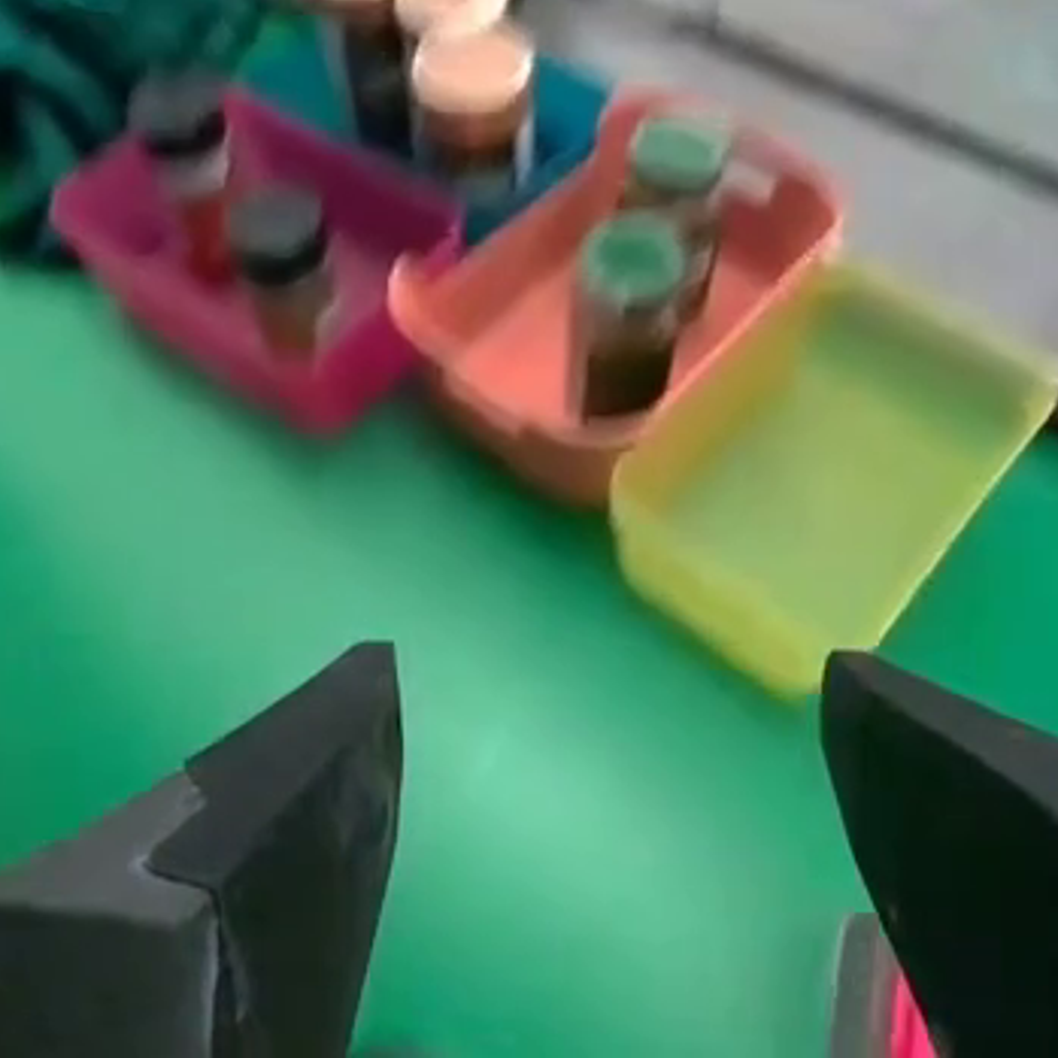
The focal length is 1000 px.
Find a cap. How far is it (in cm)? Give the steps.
Pixel: (277, 219)
Endpoints: (228, 236), (325, 236)
Size in pixels = 325 - 228 = 97 px
Actual size: about 4.2 cm
Depth = focal length * actual size / size in pixels = 1000 * 4.2 / 97 = 43.3 cm
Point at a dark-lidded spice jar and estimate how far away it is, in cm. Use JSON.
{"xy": [174, 116], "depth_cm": 47.1}
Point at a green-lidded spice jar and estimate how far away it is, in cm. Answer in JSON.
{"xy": [680, 147], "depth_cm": 45.0}
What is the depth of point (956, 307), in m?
1.632
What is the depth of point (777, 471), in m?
0.489
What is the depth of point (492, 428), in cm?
45.6
